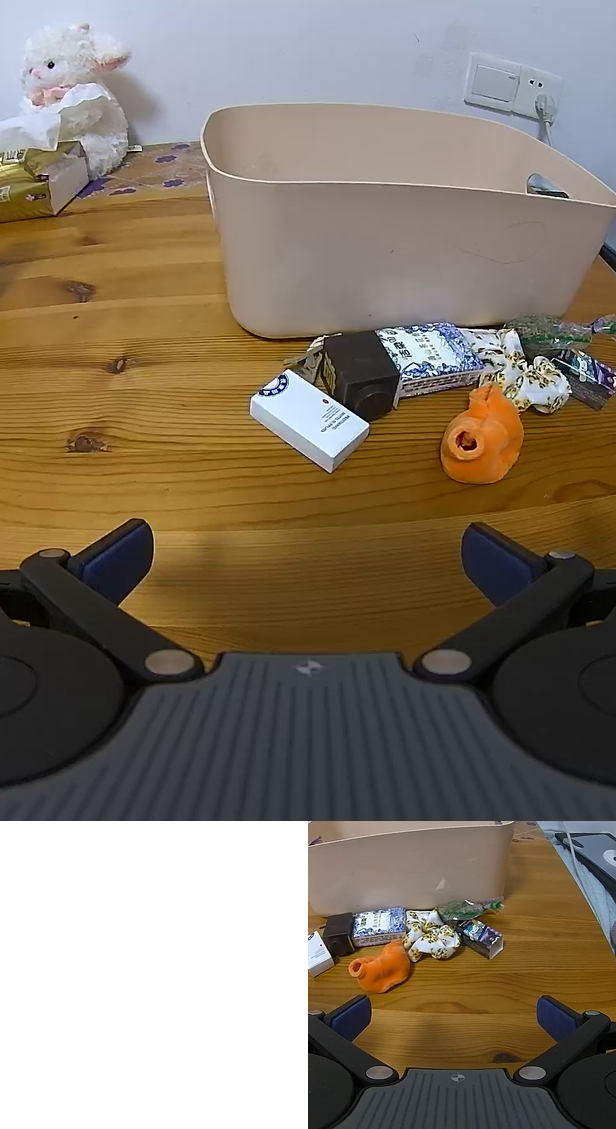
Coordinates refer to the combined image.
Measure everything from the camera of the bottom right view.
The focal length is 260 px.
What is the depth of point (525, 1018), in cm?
22.6
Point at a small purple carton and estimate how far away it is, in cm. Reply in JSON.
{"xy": [482, 937], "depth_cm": 27.3}
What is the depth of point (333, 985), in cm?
25.5
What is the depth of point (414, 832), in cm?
25.3
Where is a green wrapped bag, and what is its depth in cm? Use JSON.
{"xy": [470, 907], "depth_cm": 28.8}
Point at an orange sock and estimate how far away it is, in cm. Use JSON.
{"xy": [381, 968], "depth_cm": 24.2}
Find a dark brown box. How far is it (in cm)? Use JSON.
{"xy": [340, 933], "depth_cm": 27.0}
